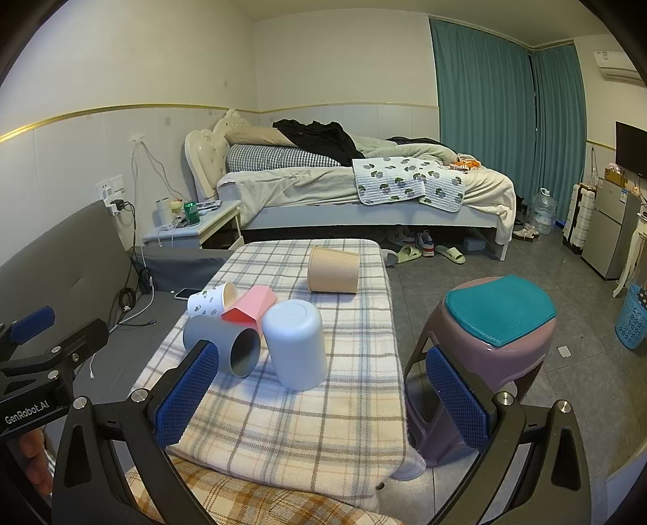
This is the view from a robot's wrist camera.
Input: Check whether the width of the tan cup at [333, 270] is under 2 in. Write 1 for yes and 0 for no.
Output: 0
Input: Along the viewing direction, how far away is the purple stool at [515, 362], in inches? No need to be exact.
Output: 14 in
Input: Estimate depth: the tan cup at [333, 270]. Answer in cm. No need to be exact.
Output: 43 cm
